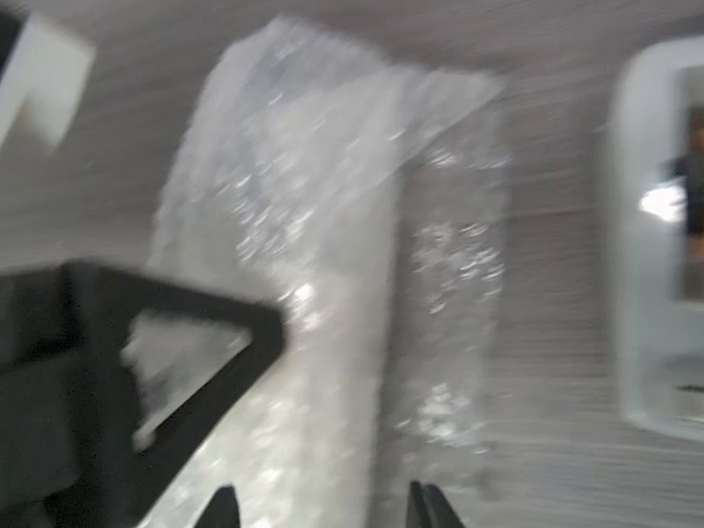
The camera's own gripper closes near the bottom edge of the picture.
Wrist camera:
> Does the robot need to move its hand up or down, as its camera sees things, to point at the bubble wrap at pixel (313, 119)? Answer in JSON.
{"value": "up"}
> Operator question: is the bubble wrap at pixel (313, 119) on the right of the gripper? Answer in JSON.
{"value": false}
> Please estimate how far the bubble wrap at pixel (313, 119) lies ahead of the gripper tips along its pointing axis. Measure in cm. Answer in JSON.
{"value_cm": 12.4}
